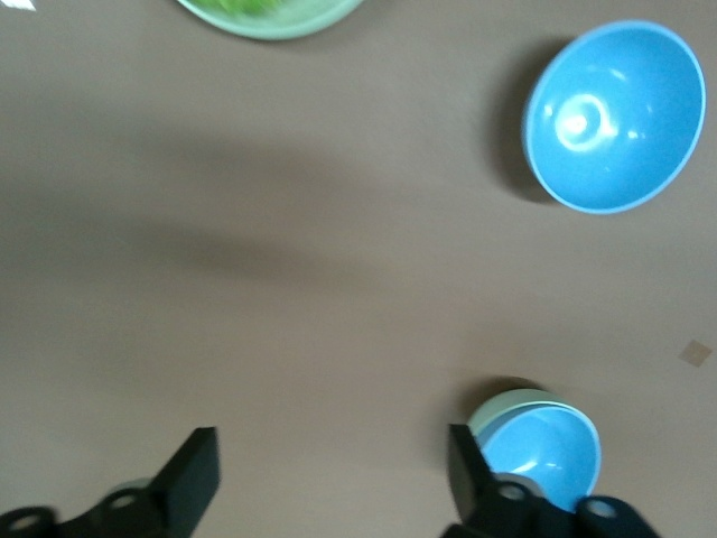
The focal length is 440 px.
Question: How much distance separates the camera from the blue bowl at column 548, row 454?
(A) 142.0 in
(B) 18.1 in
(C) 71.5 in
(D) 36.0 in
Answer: (B) 18.1 in

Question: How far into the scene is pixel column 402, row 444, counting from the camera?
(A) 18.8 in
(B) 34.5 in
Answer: (A) 18.8 in

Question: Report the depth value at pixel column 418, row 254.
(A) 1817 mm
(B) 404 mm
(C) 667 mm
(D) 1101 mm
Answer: (B) 404 mm

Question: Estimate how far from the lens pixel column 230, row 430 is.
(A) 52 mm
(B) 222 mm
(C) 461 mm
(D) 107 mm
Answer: (C) 461 mm

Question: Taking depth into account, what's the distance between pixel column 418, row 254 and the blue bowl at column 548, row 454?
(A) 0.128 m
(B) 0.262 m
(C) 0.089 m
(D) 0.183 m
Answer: (B) 0.262 m

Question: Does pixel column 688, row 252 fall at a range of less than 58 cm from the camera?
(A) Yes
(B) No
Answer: (A) Yes

